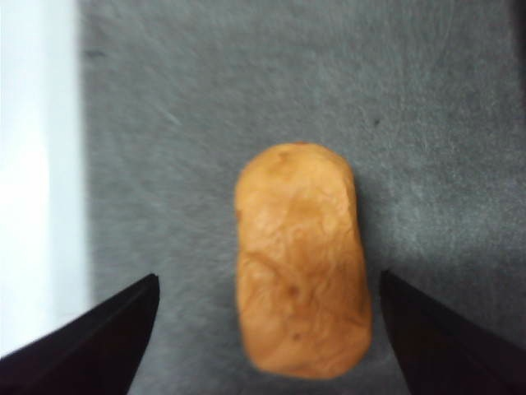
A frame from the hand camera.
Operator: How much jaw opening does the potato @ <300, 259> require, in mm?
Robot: about 46 millimeters
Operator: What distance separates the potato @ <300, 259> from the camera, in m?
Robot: about 0.125 meters
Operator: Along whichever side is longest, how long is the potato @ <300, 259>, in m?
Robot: about 0.084 meters
